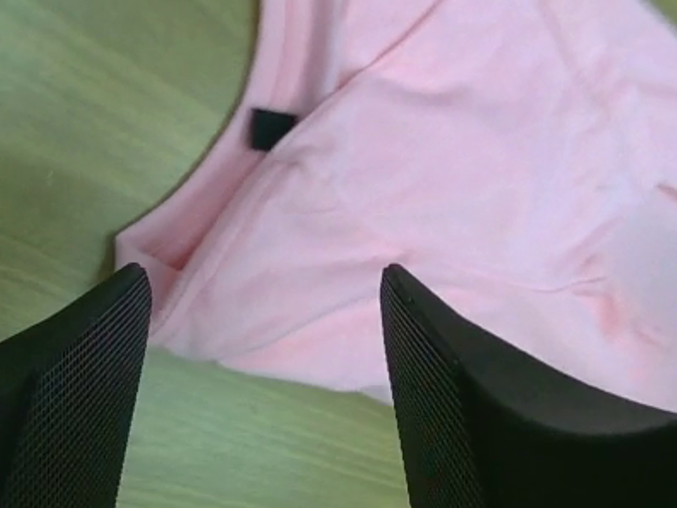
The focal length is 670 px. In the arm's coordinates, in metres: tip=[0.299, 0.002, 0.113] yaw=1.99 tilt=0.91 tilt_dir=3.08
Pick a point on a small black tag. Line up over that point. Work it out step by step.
Small black tag: pixel (271, 127)
Going straight down, the gripper lands at: (129, 215)
Error right in the image ≈ 0.055 m
Error up in the image ≈ 0.030 m
Image right, in the arm's axes = (cos(yaw), sin(yaw)) = (cos(1.99), sin(1.99)) = (-0.407, 0.913)
Image up, in the arm's axes = (-sin(yaw), cos(yaw)) = (-0.913, -0.407)
Move = error right × image right + error up × image up = 0.055 × (-0.407, 0.913) + 0.030 × (-0.913, -0.407) = (-0.050, 0.038) m
New position = tip + move = (0.299, 0.002) + (-0.050, 0.038) = (0.249, 0.040) m
Length of the move = √((-0.050)² + 0.038²) = 0.063 m
Lined up before the move (within 0.02 m)? 0.063 ≥ 0.02, so no
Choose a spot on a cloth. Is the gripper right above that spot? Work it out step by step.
Cloth: pixel (514, 135)
Going straight down, the gripper lands at: (129, 215)
Error right in the image ≈ 0.188 m
Error up in the image ≈ 0.024 m
Image right, in the arm's axes = (cos(yaw), sin(yaw)) = (cos(1.99), sin(1.99)) = (-0.407, 0.913)
Image up, in the arm's axes = (-sin(yaw), cos(yaw)) = (-0.913, -0.407)
Move = error right × image right + error up × image up = 0.188 × (-0.407, 0.913) + 0.024 × (-0.913, -0.407) = (-0.098, 0.162) m
New position = tip + move = (0.299, 0.002) + (-0.098, 0.162) = (0.201, 0.164) m
Length of the move = √((-0.098)² + 0.162²) = 0.189 m
Lined up (within 0.02 m)? 0.189 ≥ 0.02, so no
